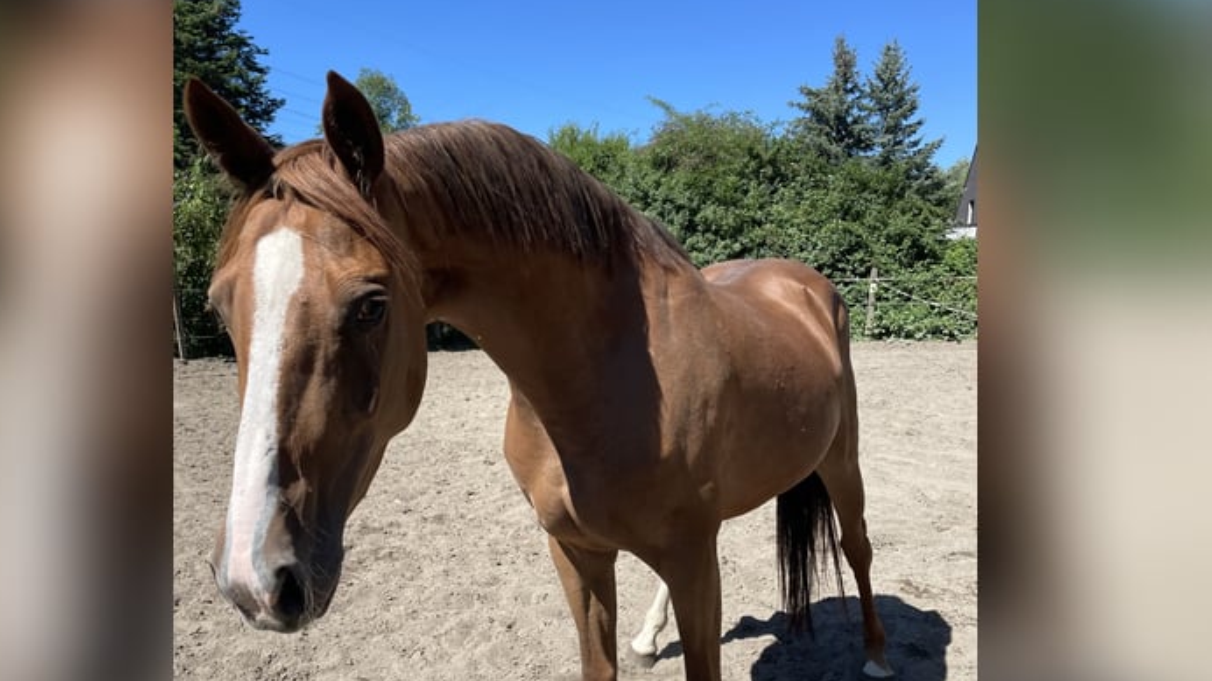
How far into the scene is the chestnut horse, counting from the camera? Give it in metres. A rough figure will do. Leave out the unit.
1.8
